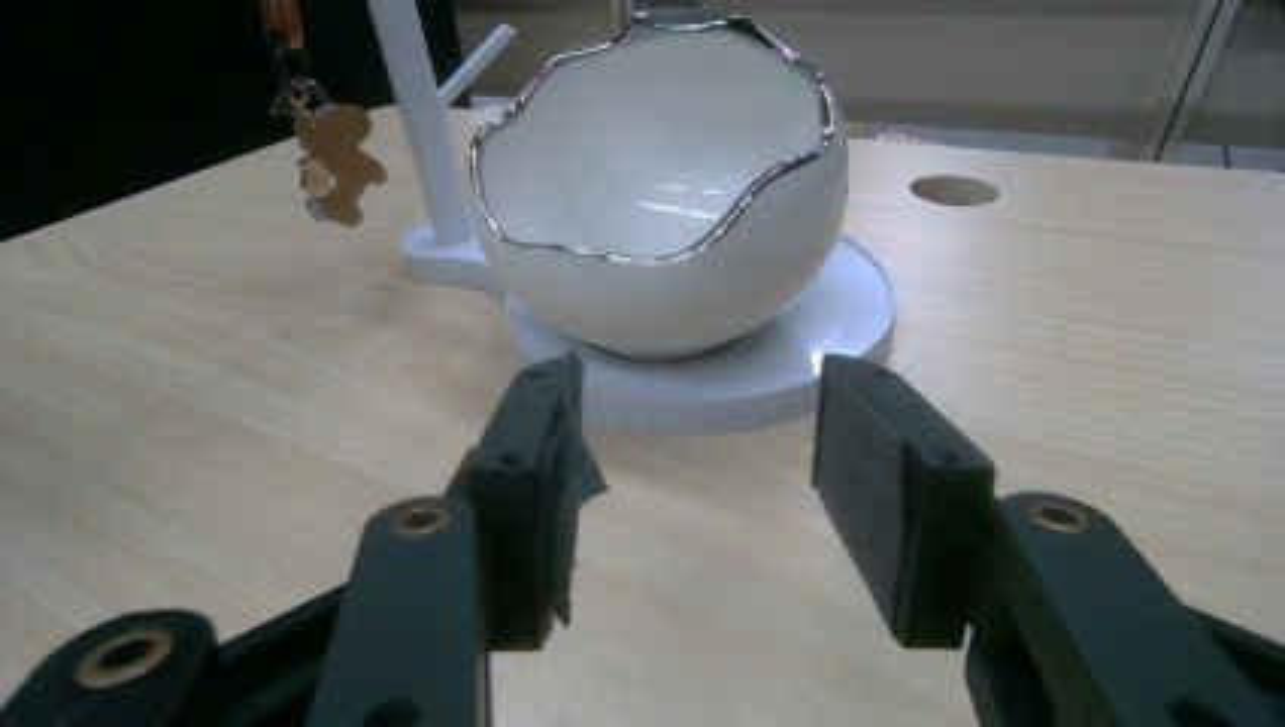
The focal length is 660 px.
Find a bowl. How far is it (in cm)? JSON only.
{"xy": [659, 168], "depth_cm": 28.1}
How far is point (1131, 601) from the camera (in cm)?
5.5
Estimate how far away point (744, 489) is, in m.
0.209
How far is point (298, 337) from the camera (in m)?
0.305
